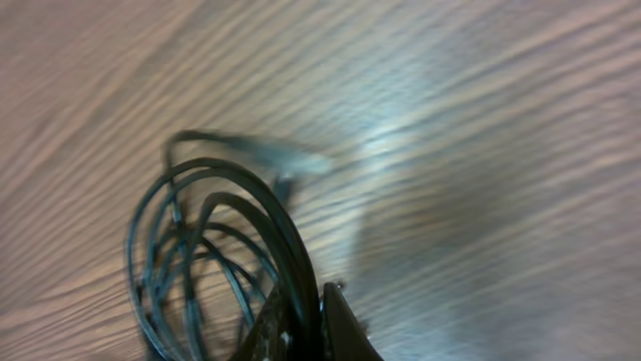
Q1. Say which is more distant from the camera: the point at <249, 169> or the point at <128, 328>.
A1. point at <128, 328>

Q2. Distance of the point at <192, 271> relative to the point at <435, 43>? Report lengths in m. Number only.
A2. 0.201

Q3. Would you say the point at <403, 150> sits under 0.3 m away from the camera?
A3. Yes.

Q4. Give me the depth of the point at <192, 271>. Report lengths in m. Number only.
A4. 0.215

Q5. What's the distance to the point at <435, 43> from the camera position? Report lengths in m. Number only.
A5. 0.170

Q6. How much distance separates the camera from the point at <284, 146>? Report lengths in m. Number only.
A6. 0.195

